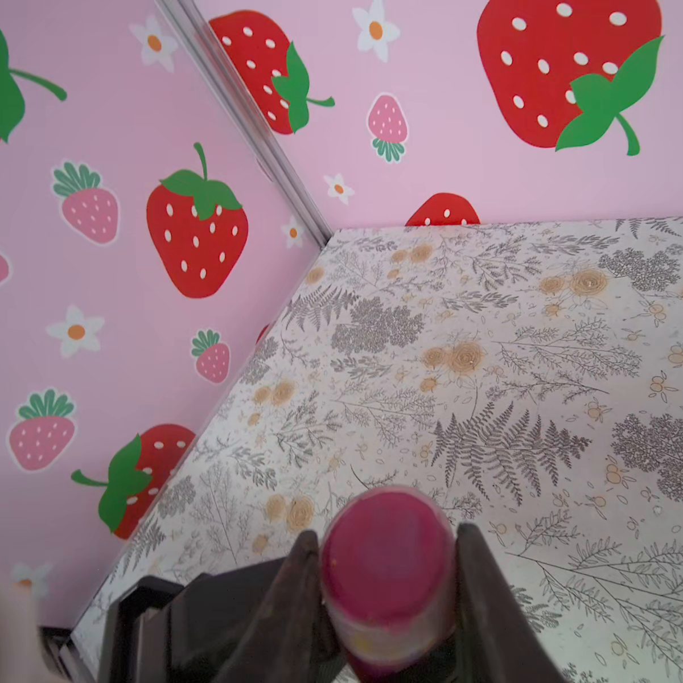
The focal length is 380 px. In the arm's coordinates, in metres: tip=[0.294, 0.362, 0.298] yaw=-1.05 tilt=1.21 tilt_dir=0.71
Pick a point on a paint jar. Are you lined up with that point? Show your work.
Paint jar: pixel (411, 565)
Where the gripper would land, going straight down: (387, 553)
Gap right in the image ≈ 0.009 m
Gap up in the image ≈ -0.004 m
Image right, in the arm's axes = (cos(yaw), sin(yaw)) = (cos(-1.05), sin(-1.05)) = (0.498, -0.867)
Image up, in the arm's axes = (-sin(yaw), cos(yaw)) = (0.867, 0.498)
Move = gap right × image right + gap up × image up = 0.009 × (0.498, -0.867) + (-0.004) × (0.867, 0.498) = (0.001, -0.010) m
New position = tip + move = (0.294, 0.362) + (0.001, -0.010) = (0.295, 0.352) m
Length of the move = √(0.001² + (-0.010)²) = 0.010 m
Lined up (within 0.02 m)? 0.010 < 0.02, so yes
